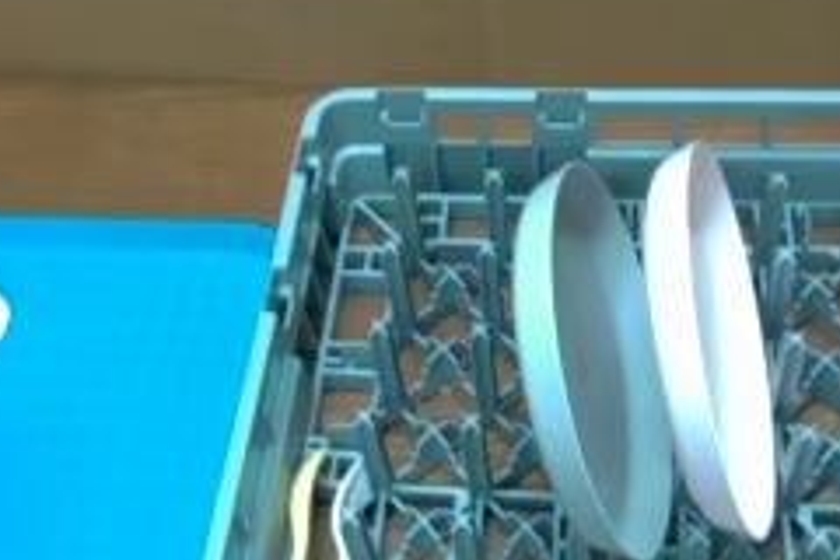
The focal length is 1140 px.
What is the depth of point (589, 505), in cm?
46.5
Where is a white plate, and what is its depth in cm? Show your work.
Location: (684, 264)
Edge pixels: (675, 155), (744, 533)
Size in the image = sqrt((744 - 675)^2 + (533 - 155)^2) = 384 px
Real size: about 16.3 cm
Distance = focal length * real size / size in the image = 1140 * 16.3 / 384 = 48.4 cm
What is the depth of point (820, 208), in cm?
68.9
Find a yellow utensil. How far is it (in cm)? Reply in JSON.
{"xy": [302, 481], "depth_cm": 58.5}
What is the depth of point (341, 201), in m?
0.695
